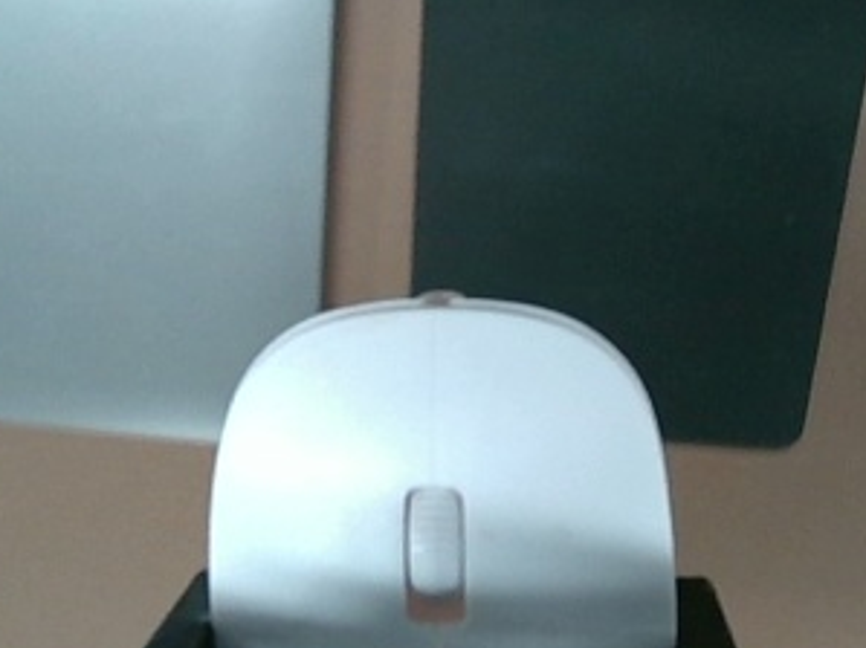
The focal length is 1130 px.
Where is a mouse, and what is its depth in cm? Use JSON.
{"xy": [447, 608], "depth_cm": 14.3}
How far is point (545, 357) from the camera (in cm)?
14.3
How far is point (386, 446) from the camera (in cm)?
14.3
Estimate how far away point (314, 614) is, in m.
0.144
